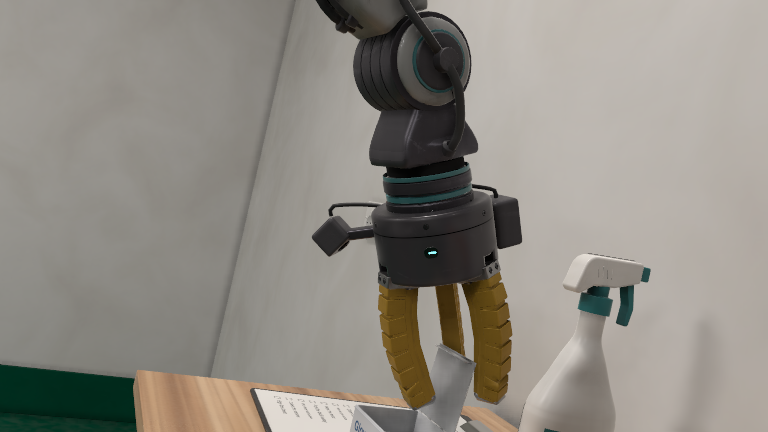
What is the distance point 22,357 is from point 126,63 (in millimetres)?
1327

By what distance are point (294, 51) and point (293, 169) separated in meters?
0.69

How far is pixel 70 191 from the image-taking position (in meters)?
2.83

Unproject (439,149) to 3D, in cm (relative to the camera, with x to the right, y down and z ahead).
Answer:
(3.7, -4.4, 44.4)

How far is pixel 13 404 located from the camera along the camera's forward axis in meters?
2.80

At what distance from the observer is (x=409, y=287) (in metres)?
0.47

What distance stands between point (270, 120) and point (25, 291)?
1275 mm

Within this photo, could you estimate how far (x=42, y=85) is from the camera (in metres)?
2.75

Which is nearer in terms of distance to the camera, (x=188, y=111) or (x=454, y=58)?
(x=454, y=58)

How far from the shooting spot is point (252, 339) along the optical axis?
254.4 cm

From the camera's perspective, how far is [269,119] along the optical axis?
3.11 metres

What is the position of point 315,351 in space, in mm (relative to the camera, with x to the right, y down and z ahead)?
(-193, 382, 1870)

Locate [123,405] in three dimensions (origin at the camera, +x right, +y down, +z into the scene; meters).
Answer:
(-1.165, 0.847, 2.969)

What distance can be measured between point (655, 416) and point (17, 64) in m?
2.79

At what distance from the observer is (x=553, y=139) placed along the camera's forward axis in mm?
1059

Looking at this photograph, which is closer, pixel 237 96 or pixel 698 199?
pixel 698 199

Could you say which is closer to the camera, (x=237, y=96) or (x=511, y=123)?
(x=511, y=123)

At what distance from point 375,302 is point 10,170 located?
1.96 metres

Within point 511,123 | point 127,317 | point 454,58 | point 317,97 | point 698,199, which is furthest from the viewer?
point 127,317

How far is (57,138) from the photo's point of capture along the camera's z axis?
109.91 inches

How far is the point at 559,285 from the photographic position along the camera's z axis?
972 millimetres

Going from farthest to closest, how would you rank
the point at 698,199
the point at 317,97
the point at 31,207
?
1. the point at 31,207
2. the point at 317,97
3. the point at 698,199

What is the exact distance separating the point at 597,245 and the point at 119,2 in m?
2.58
